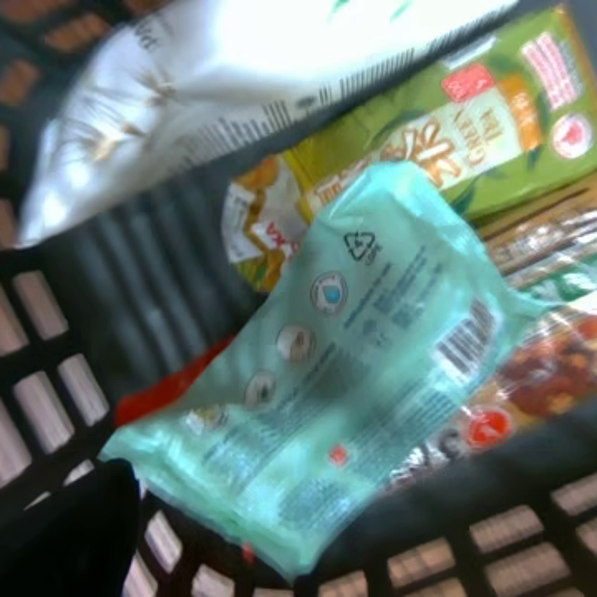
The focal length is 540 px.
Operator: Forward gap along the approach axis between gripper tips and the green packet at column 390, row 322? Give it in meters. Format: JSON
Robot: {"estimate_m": 0.073}
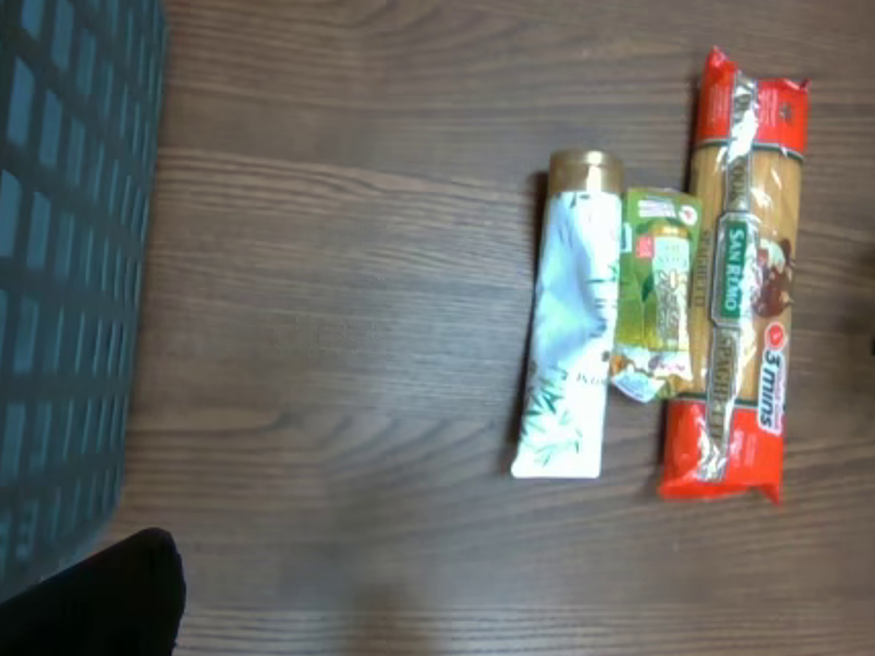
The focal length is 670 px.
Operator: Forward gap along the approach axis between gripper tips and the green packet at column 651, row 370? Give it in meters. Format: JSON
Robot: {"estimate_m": 0.303}
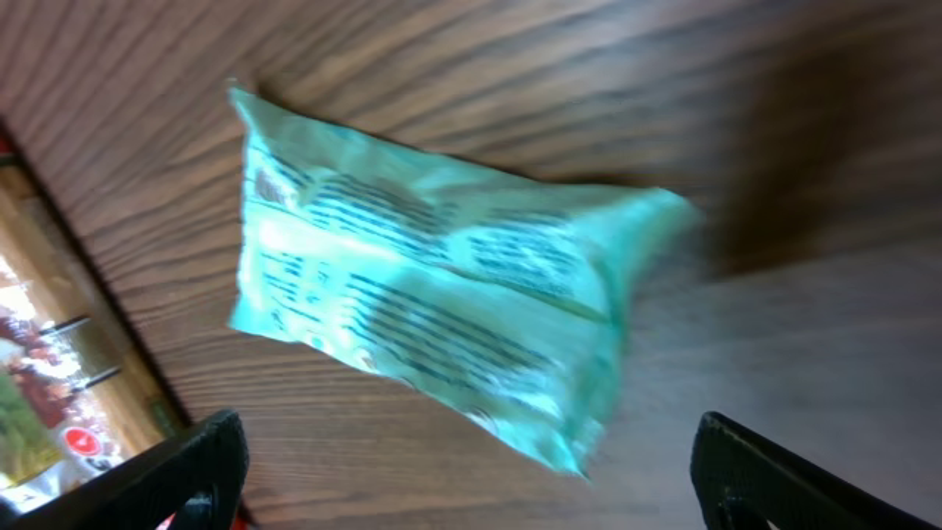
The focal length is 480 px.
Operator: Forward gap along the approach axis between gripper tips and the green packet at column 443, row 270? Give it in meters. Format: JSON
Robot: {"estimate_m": 0.036}
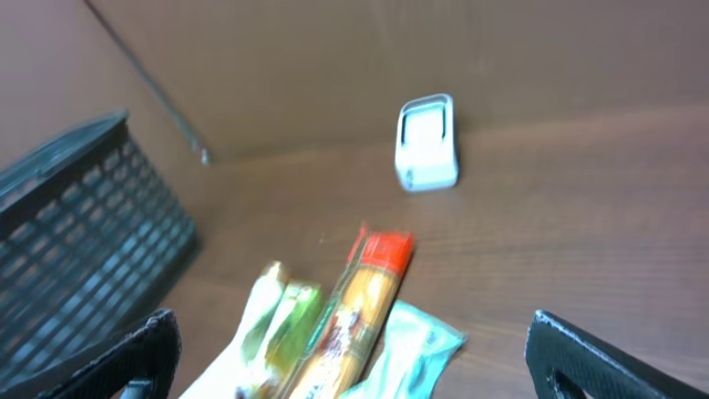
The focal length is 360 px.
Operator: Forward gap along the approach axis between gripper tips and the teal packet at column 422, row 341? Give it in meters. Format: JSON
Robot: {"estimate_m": 0.191}
